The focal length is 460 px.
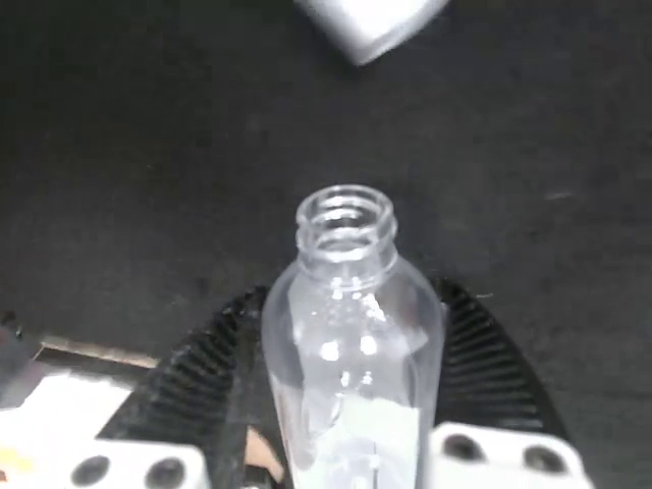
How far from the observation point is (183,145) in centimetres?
10.8

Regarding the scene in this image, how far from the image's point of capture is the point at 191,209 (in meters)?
0.116

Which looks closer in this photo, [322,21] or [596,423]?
[322,21]

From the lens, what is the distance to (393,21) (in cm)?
8.2

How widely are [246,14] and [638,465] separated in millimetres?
187

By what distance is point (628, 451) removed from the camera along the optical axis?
155 mm

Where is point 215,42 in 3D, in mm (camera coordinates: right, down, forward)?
(-22, -41, 96)

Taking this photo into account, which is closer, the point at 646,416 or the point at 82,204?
the point at 82,204

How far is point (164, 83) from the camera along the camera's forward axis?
0.101m

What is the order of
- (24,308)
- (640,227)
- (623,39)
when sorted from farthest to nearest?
(24,308) > (640,227) > (623,39)

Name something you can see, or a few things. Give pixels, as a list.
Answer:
- clear bottle (346, 229)

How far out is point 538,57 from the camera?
93 mm

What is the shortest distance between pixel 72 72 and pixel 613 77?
0.375 ft

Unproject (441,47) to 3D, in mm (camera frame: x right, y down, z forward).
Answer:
(24, -39, 93)

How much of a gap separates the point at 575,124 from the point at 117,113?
101mm

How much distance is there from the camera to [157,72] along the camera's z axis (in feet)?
0.327

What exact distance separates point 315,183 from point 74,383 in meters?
0.108

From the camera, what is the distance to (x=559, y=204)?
110 millimetres
